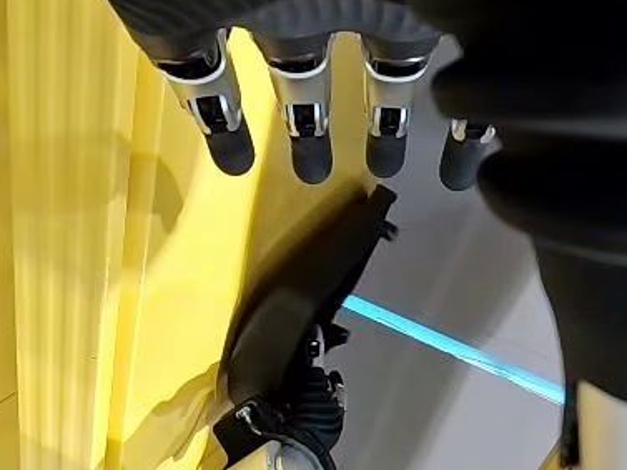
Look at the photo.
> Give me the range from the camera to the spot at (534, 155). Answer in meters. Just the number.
0.059
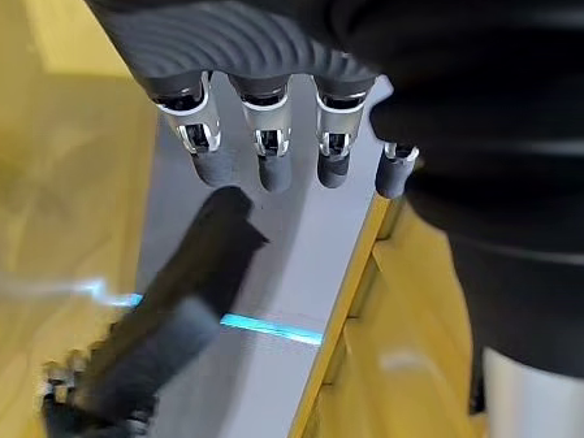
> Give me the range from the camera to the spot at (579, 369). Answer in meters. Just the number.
0.054
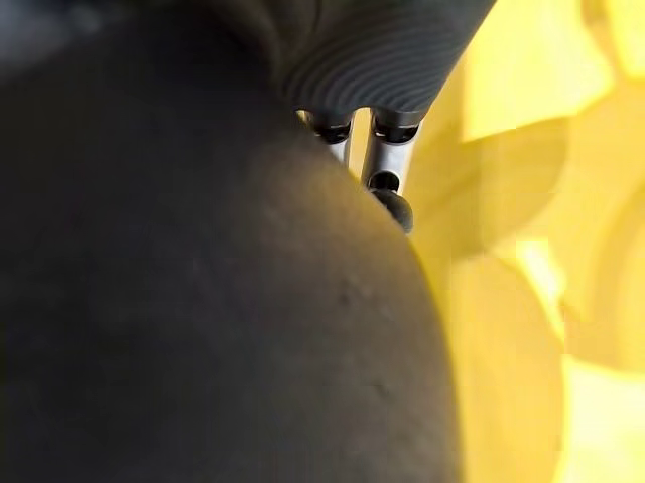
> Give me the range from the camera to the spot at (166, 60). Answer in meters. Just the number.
0.047
